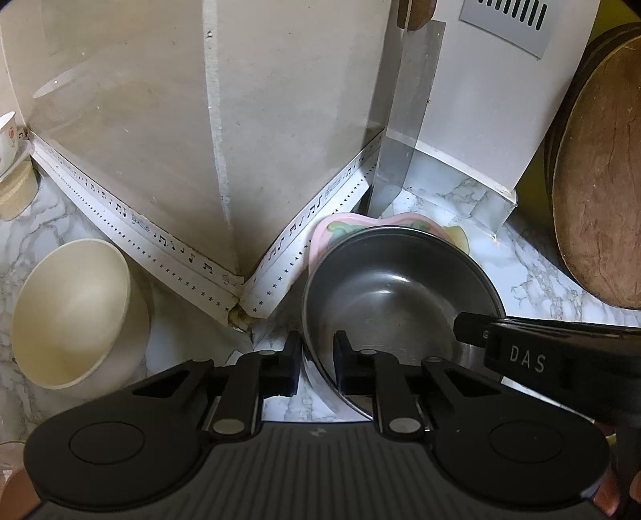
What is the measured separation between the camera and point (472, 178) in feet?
0.910

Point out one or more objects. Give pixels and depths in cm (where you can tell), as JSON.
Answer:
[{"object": "steel bowl", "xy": [397, 293], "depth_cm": 20.0}, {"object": "cream bowl", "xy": [73, 312], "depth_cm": 19.0}, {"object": "white box", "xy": [489, 100], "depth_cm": 21.7}, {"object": "pink patterned plate", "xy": [349, 223], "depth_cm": 19.6}, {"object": "cup", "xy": [9, 135]}]

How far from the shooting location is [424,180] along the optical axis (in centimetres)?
31.1

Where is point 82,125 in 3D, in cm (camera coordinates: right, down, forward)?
(-15.3, -9.2, 13.4)

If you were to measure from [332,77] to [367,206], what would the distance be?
14.3 cm

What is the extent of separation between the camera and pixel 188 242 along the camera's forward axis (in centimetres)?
15.9

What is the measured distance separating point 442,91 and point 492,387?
0.273 metres

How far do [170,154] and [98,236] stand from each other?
195mm

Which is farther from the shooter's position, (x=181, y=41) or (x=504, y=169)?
(x=504, y=169)

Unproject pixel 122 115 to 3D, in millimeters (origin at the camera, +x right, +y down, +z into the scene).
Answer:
(-88, -68, 102)

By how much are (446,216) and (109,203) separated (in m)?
0.332

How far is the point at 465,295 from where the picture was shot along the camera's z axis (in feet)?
0.593

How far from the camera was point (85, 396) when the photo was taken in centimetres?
13.2

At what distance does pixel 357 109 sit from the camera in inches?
7.06

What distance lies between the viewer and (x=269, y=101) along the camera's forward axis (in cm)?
9.9

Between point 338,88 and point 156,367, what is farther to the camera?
point 156,367

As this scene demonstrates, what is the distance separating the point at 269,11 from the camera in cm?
6.8

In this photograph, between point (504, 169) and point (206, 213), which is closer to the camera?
point (206, 213)
